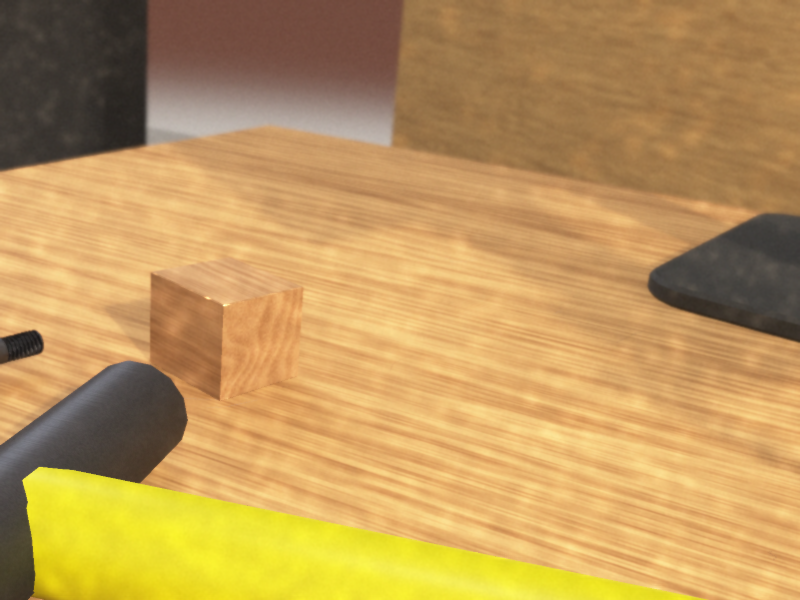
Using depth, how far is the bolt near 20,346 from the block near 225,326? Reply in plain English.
Around 6.3 centimetres.
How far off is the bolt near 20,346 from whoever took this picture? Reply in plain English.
I'd say 27.7 centimetres.
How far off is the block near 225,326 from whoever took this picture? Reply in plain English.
26.9 centimetres, roughly.
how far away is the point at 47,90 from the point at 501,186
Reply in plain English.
Estimated: 40.7 centimetres.
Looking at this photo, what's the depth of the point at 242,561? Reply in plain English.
Approximately 16.7 centimetres.
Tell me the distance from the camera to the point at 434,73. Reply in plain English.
About 507.6 centimetres from the camera.
